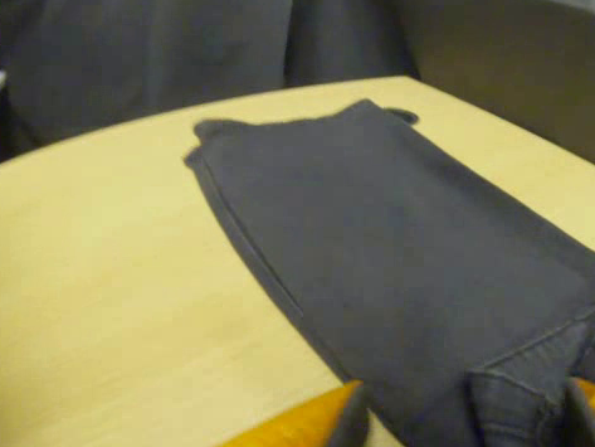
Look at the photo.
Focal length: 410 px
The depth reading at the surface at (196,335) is 0.217 m.
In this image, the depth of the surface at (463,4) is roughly 0.418 m.
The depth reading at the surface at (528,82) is 0.395 m.
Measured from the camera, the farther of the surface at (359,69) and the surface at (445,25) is the surface at (359,69).
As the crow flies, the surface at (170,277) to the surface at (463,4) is 0.475 m.
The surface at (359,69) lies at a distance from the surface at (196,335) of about 0.616 m.
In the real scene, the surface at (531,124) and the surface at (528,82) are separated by 0.061 m, point to point.
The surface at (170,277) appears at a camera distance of 0.256 m.
